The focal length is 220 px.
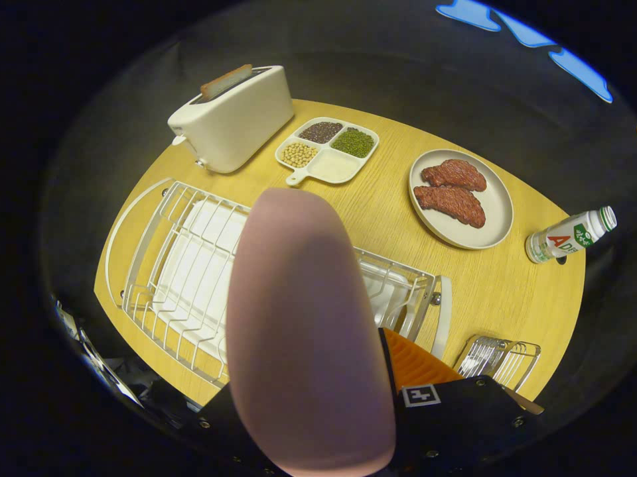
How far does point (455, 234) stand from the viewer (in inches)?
11.05

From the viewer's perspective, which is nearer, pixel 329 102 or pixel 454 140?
pixel 454 140

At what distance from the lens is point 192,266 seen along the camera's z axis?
30.7 centimetres

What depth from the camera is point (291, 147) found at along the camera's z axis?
37.6 centimetres

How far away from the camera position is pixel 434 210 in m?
0.302

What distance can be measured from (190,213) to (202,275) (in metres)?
0.135

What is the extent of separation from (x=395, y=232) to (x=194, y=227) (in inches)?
12.94

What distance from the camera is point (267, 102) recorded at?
1.054ft

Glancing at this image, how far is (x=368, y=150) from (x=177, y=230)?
38.0 cm

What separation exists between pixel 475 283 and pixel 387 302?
0.143 meters

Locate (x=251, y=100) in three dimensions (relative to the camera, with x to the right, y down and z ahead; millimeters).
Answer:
(-130, -267, 287)

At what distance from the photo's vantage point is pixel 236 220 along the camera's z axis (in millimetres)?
327

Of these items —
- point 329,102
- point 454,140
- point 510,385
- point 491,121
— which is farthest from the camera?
point 329,102

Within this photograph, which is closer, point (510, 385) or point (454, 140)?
point (510, 385)

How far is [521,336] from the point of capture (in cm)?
19.9

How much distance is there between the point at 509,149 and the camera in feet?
0.991

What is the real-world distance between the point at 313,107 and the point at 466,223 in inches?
18.09

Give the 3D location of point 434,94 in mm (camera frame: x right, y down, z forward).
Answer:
(211, -349, 303)

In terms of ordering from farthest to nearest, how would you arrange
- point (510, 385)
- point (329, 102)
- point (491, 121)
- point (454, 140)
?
point (329, 102), point (454, 140), point (491, 121), point (510, 385)

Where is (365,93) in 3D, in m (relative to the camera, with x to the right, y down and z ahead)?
(0.083, -0.386, 0.387)

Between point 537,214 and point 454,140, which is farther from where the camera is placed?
point 454,140

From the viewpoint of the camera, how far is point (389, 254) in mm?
287

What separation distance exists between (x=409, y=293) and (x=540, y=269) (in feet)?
0.932
